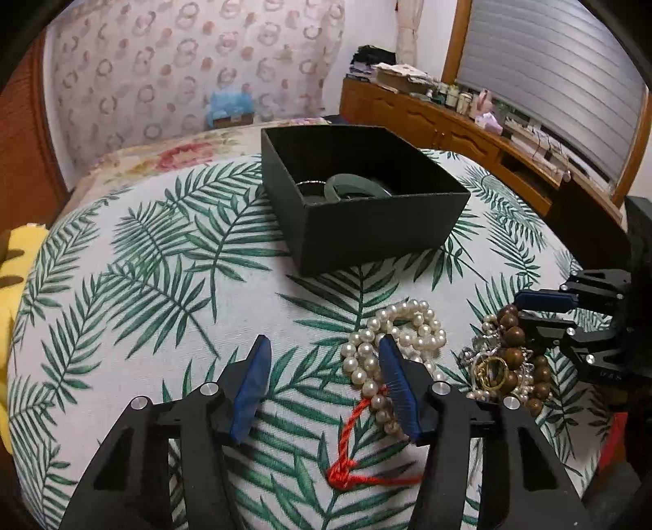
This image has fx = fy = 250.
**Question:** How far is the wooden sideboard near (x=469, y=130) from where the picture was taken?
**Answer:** About 102.0 centimetres.

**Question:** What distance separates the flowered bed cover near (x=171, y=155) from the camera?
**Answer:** About 86.4 centimetres.

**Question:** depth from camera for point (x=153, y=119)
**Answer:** About 125.1 centimetres.

